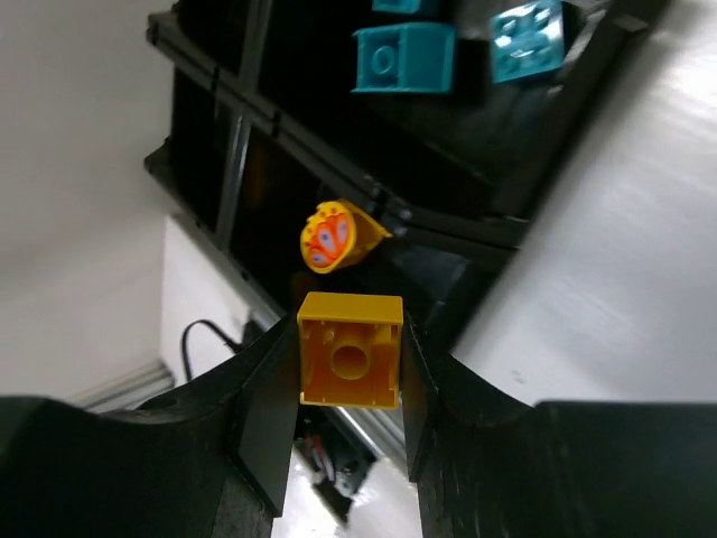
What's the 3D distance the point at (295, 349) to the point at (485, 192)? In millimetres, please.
I'd say 161 mm.
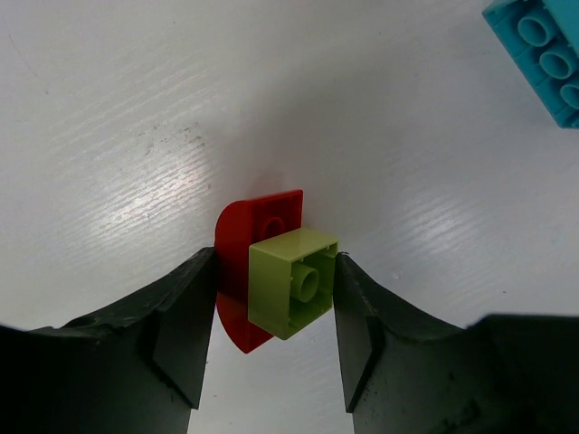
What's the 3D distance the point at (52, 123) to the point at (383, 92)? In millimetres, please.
I'd say 140 mm.
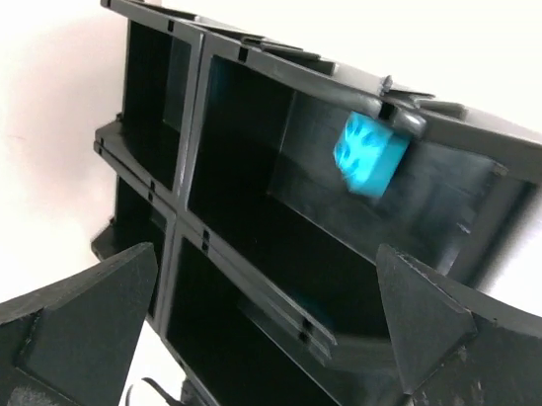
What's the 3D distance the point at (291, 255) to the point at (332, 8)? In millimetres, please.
I'd say 160 mm.
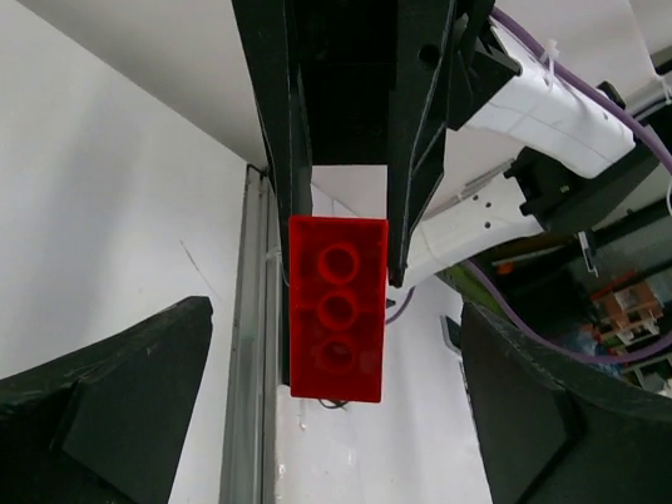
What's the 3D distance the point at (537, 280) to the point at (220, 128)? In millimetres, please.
I'd say 3841 mm.
